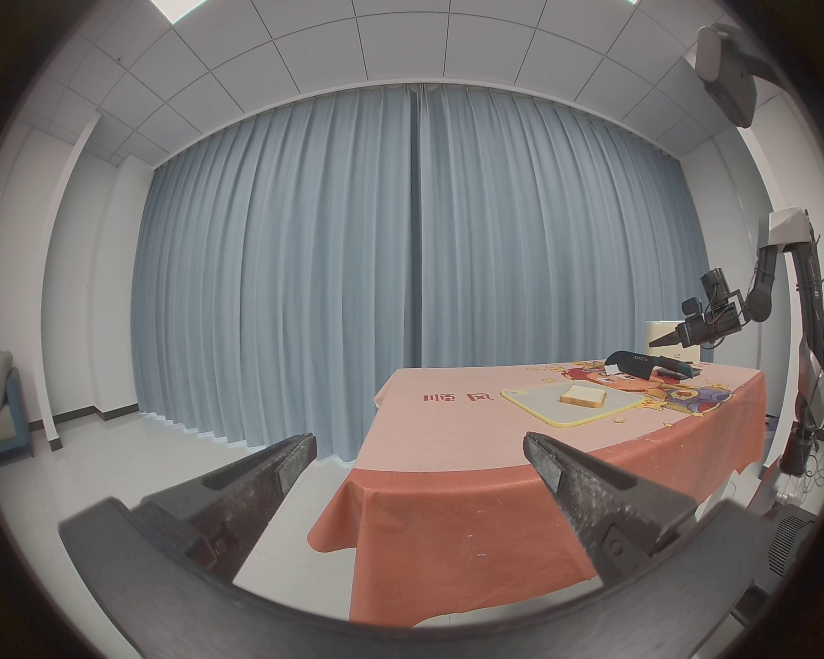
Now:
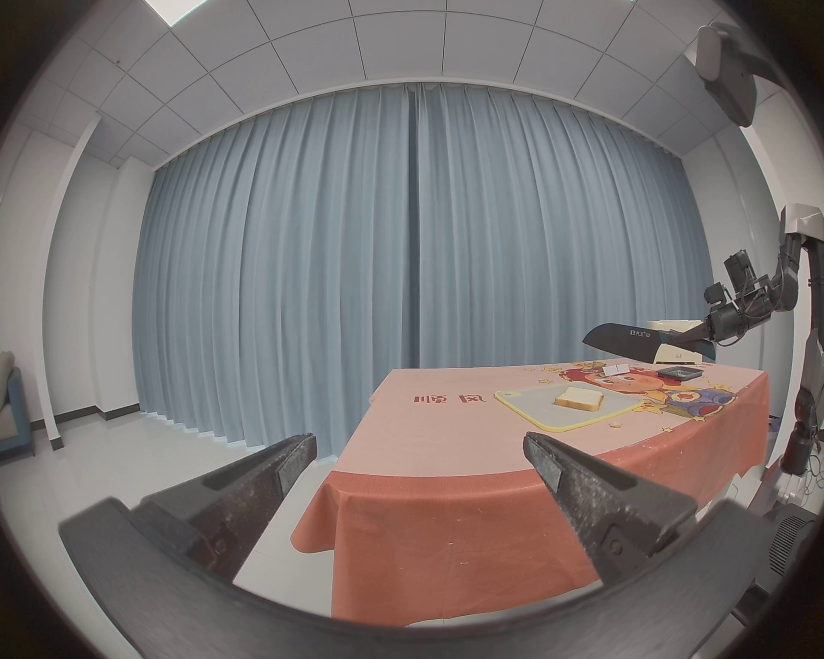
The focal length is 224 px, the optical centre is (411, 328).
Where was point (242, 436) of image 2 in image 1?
[242, 436]
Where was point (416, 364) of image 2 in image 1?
[419, 364]
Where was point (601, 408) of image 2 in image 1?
[604, 405]
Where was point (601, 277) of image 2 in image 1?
[601, 278]
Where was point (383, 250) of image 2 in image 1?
[385, 251]
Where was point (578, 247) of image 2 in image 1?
[577, 248]
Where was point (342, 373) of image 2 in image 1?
[344, 373]
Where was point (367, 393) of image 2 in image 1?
[369, 393]
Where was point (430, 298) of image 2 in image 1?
[432, 298]
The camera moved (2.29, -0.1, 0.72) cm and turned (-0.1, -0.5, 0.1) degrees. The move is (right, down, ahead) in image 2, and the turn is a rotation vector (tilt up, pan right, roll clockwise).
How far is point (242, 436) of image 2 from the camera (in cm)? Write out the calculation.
Match in image 1: (242, 436)
Lens distortion: too large to triangulate
Depth ≈ 133.4 cm
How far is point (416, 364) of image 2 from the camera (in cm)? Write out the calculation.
Match in image 1: (419, 364)
Lens distortion: small
With the camera's turn undone = (419, 364) rotated by (0.1, 0.5, -0.1) degrees = (421, 364)
Disparity in x = 421 - 416 = 5 px, too small to triangulate
Depth ≈ 127.0 cm
